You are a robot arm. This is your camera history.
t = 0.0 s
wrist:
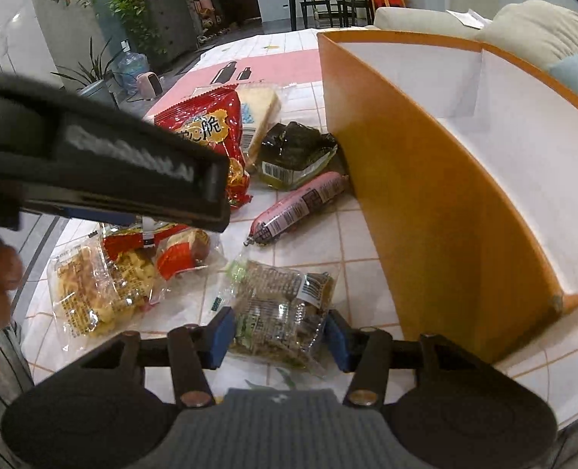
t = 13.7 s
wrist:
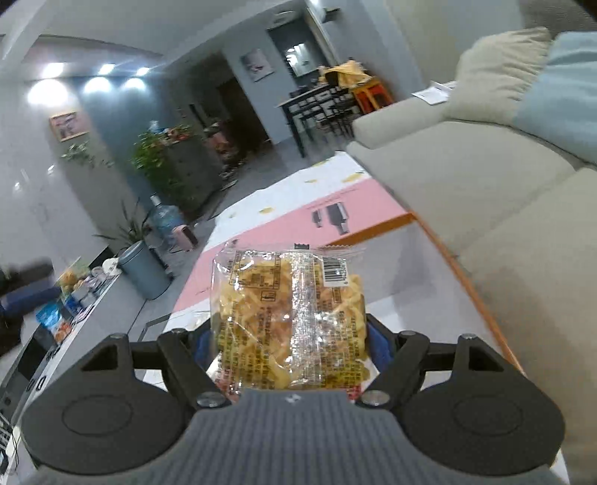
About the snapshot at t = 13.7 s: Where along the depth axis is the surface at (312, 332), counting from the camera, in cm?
~10.9 cm
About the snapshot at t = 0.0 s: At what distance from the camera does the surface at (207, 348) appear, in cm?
~8.7 cm
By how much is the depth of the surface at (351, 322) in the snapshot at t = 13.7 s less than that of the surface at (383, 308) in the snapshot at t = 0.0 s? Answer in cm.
5.5 cm
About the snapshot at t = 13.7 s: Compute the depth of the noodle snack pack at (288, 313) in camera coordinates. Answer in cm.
~11.3 cm
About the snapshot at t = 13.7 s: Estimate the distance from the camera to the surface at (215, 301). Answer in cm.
~11.6 cm
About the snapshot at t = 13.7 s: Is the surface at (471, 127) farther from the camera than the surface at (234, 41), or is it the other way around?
the surface at (234, 41)
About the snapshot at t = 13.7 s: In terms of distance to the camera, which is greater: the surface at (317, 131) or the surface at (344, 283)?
the surface at (317, 131)
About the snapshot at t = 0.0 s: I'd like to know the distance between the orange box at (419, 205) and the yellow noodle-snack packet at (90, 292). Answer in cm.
~20.9 cm
